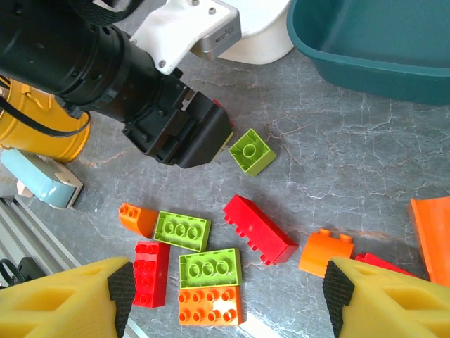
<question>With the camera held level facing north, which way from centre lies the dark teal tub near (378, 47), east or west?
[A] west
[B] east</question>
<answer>B</answer>
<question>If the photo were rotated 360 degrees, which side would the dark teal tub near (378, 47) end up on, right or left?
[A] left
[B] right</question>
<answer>B</answer>
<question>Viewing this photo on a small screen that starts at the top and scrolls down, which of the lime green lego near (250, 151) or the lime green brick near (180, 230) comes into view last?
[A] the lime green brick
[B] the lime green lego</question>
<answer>A</answer>
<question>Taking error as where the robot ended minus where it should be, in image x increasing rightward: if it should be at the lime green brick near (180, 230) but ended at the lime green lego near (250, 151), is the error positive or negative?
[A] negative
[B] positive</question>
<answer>B</answer>
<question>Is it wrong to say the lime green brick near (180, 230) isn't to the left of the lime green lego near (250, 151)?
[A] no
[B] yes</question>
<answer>B</answer>
